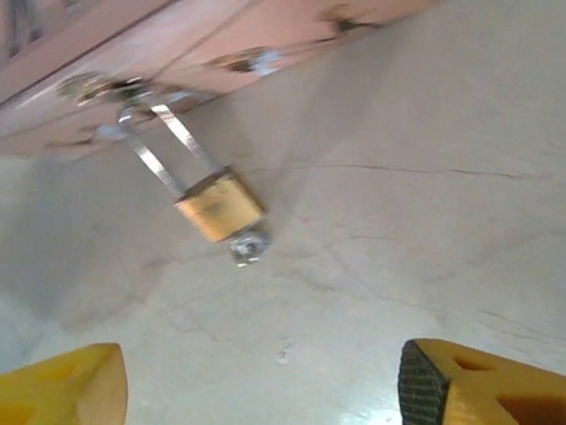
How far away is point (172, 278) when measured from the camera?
0.271 meters

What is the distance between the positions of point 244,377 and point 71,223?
14.5 centimetres

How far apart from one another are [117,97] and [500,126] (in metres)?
0.145

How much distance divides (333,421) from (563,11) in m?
0.177

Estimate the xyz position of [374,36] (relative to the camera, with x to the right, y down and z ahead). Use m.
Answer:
(0.036, -0.070, 0.207)

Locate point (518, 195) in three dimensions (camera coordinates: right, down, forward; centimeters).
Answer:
(8.0, -0.6, 18.3)

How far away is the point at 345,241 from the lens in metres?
0.218

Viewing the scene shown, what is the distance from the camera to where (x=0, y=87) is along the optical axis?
0.200m

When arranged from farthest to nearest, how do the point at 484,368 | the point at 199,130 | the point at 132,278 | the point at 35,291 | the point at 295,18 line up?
1. the point at 35,291
2. the point at 132,278
3. the point at 199,130
4. the point at 295,18
5. the point at 484,368

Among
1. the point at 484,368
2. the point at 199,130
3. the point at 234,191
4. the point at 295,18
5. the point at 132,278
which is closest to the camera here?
the point at 484,368

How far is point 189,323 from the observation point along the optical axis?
26.6 centimetres

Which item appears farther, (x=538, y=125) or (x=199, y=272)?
(x=199, y=272)

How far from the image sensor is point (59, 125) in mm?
232

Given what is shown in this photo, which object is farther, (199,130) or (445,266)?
(199,130)

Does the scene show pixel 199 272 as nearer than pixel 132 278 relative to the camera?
Yes

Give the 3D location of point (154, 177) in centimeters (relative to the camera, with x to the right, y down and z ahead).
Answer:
(-6.8, -1.8, 27.5)

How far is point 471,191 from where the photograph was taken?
0.627ft

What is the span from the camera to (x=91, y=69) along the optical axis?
17.5cm

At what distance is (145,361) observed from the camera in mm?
284

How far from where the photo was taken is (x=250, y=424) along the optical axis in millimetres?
249

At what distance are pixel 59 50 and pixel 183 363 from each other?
0.164m

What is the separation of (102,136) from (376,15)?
0.153 meters
